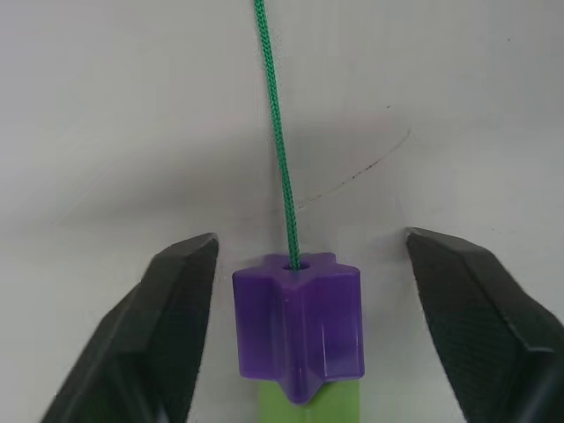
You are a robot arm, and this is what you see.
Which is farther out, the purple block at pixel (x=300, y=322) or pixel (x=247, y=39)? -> pixel (x=247, y=39)
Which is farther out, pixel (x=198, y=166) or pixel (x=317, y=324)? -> pixel (x=198, y=166)
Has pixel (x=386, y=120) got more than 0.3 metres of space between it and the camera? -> no
